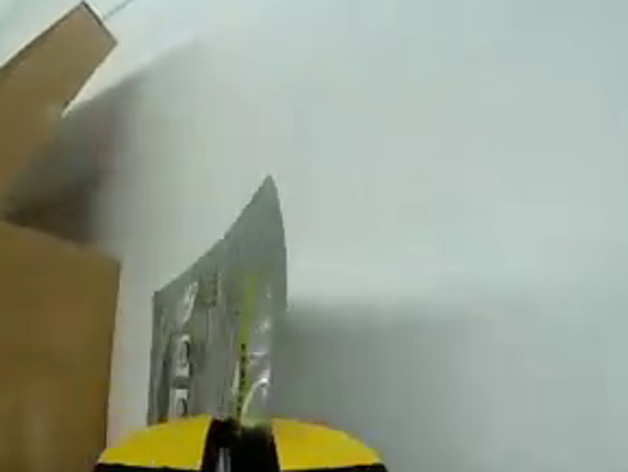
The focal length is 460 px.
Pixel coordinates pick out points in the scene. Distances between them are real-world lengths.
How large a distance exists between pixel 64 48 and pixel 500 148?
236 mm

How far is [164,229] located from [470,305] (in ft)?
0.544

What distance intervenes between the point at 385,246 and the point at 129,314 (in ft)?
0.482

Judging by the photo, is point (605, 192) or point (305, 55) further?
point (305, 55)

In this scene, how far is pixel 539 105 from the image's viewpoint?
167 millimetres

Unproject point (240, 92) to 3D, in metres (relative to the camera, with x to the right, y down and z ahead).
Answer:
(-0.040, -0.081, 0.247)

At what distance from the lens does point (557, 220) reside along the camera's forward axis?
0.154 m

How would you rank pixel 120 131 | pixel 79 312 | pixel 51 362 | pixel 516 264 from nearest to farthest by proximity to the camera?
1. pixel 516 264
2. pixel 51 362
3. pixel 79 312
4. pixel 120 131

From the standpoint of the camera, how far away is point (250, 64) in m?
0.250

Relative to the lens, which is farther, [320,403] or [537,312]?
[320,403]

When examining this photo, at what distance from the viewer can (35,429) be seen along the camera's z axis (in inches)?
6.99

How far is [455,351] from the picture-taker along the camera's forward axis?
15.9 centimetres

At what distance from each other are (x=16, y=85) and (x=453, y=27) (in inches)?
8.65

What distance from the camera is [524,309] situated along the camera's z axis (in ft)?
0.497

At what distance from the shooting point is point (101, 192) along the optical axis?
0.933 ft

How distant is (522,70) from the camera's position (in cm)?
17.3

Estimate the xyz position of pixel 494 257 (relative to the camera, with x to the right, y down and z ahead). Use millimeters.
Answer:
(68, 8, 162)
